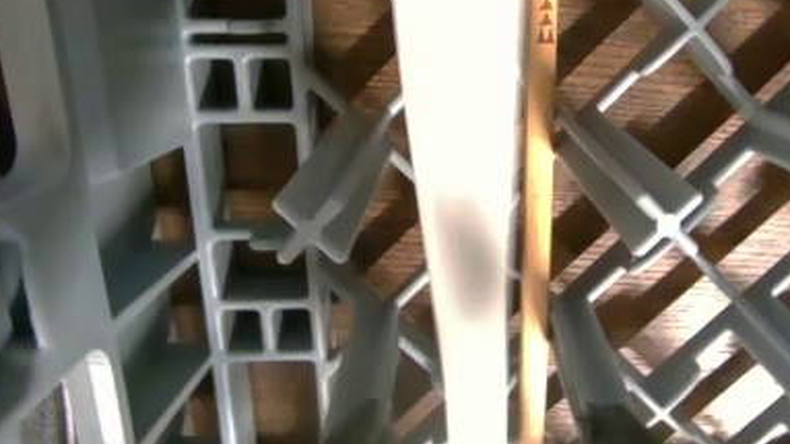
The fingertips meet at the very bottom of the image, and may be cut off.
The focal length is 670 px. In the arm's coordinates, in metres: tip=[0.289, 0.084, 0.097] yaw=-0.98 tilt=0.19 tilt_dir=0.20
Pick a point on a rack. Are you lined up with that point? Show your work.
Rack: at (25, 236)
Where the gripper would land: (467, 222)
Gap right in the picture ≈ -0.075 m
Gap up in the picture ≈ 0.023 m, ignoring height (the point only appears below the landing spot because of the viewpoint)
Picture right, in the arm's axes = (cos(yaw), sin(yaw)) = (cos(-0.98), sin(-0.98)) = (0.557, -0.830)
Picture up, in the arm's axes = (-sin(yaw), cos(yaw)) = (0.830, 0.557)
Move = gap right × picture right + gap up × picture up = -0.075 × (0.557, -0.830) + 0.023 × (0.830, 0.557) = (-0.023, 0.075) m
Goal = tip + move = (0.289, 0.084) + (-0.023, 0.075) = (0.266, 0.159) m
Length of the move = √((-0.023)² + 0.075²) = 0.078 m
Lined up (within 0.02 m)? 0.078 ≥ 0.02, so no
